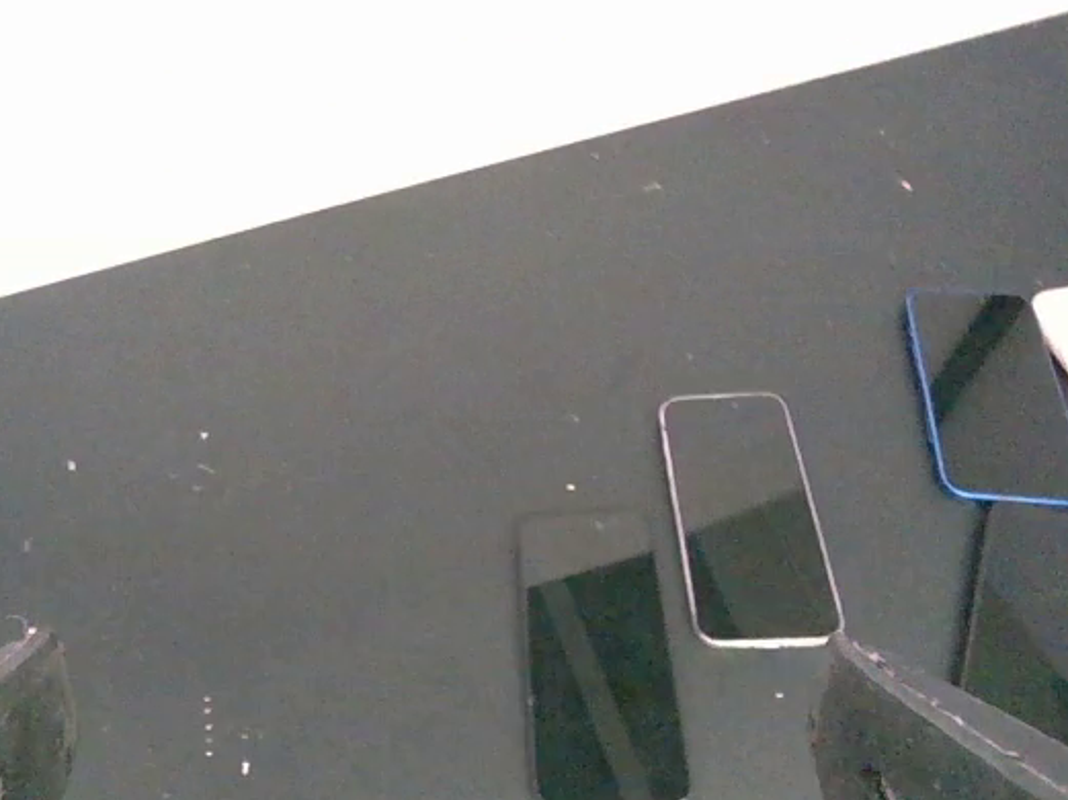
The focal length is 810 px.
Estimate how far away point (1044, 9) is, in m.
0.66
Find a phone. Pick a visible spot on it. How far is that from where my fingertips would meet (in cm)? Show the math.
Where the fingertips would meet: at (442, 686), depth ≈ 9.6 cm
Phone: at (759, 581), depth ≈ 40.6 cm
Forward = object depth − fingertip depth = 40.6 − 9.6 = 31.0 cm
Right of the fingertips ≈ 16.3 cm
Down from the fingertips ≈ 5.5 cm
Distance = √(forward² + right² + down²) = √(31.0² + 16.3² + 5.5²) = 35.5 cm
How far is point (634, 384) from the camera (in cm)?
49.2
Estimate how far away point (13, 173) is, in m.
0.54
